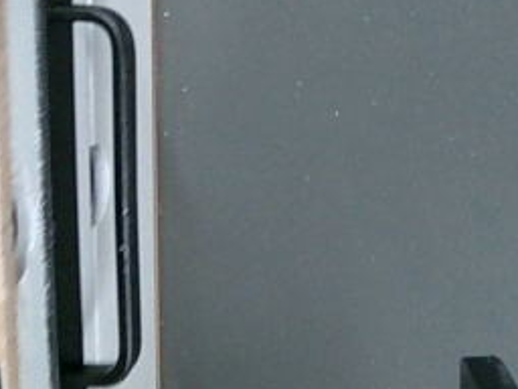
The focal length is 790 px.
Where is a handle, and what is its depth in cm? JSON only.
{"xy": [59, 15], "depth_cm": 31.7}
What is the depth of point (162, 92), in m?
0.489
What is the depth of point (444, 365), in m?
0.495
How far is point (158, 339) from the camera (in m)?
0.505
